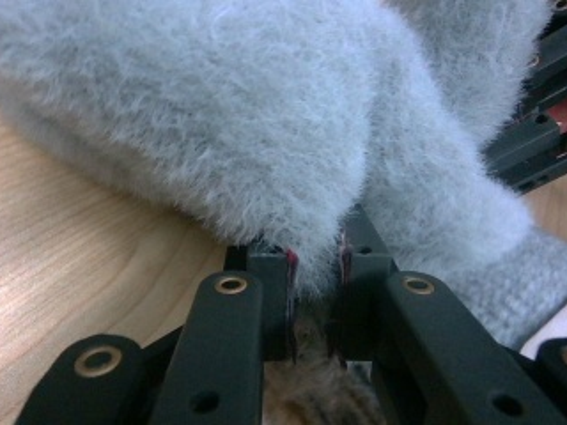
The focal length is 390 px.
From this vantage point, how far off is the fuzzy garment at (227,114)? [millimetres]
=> 80 mm
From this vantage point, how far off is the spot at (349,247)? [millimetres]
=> 82 mm
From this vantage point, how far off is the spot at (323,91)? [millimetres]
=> 84 mm
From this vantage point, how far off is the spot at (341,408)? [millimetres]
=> 91 mm
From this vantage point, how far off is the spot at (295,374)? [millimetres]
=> 92 mm
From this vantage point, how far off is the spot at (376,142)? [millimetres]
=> 92 mm
